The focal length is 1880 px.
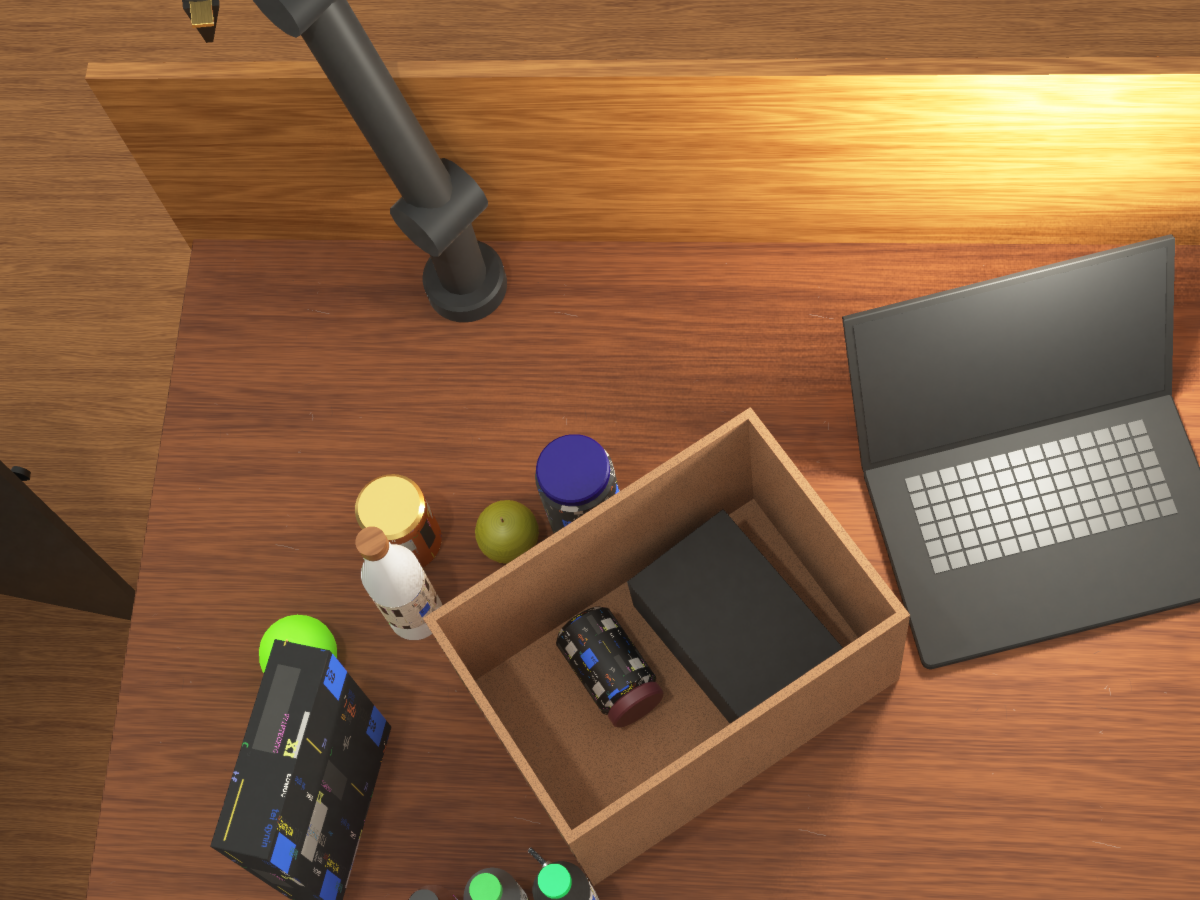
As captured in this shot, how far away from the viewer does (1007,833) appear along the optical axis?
188.2 cm

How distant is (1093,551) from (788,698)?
1.422 feet

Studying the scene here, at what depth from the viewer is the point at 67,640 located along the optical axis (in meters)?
2.890

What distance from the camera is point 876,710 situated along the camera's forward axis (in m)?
1.944

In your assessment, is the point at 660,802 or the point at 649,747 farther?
the point at 649,747

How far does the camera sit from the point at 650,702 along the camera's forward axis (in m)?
1.930

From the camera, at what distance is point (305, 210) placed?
2164 millimetres

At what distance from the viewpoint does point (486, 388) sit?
2131 mm

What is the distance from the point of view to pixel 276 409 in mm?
2147

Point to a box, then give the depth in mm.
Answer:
(730, 617), 1908 mm

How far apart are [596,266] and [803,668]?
22.15 inches

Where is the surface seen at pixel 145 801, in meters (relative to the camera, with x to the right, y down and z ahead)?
(-0.479, 0.371, 1.984)

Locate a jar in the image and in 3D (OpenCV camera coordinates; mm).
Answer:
[609, 666], at (10, 221, 1918)

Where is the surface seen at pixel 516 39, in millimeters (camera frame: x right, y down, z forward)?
(-144, -706, 3234)

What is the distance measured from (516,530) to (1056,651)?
57.7 cm

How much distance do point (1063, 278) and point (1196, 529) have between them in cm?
30.8

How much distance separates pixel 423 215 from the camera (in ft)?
6.471

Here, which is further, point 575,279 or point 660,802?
point 575,279

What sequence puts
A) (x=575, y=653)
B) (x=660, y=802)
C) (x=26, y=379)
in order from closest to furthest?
1. (x=660, y=802)
2. (x=575, y=653)
3. (x=26, y=379)
